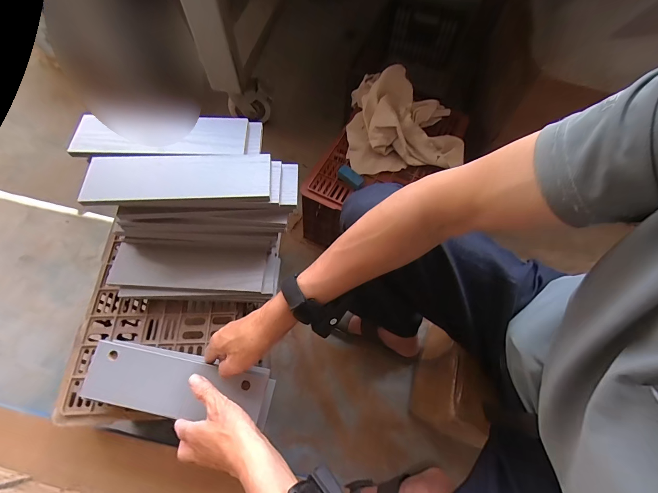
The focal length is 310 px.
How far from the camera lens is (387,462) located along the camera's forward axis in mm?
676

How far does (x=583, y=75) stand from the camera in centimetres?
79.9

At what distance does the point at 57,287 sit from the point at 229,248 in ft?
2.000

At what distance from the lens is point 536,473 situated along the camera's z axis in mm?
385

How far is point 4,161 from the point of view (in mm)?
942

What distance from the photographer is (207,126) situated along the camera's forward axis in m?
0.504

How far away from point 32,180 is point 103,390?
0.886m

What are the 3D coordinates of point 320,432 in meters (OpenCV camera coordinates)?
(-0.019, 0.427, 0.702)

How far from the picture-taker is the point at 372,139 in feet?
2.391

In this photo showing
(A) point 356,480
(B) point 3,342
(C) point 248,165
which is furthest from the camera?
(B) point 3,342

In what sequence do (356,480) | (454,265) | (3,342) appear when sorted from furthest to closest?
(3,342), (356,480), (454,265)

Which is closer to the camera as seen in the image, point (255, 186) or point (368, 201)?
point (368, 201)

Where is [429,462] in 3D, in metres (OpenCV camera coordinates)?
(0.219, 0.471, 0.669)

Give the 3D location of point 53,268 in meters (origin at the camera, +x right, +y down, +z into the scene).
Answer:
(-0.751, 0.060, 0.835)

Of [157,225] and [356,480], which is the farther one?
[356,480]

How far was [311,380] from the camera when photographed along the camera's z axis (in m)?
0.748

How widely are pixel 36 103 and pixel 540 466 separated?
1.593 meters

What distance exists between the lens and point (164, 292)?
1.751 ft

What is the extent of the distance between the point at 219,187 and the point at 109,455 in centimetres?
53.3

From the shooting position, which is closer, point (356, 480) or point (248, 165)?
point (248, 165)

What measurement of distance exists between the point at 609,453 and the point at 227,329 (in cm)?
37.8

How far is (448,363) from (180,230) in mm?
552

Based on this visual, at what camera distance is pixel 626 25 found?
2.370ft
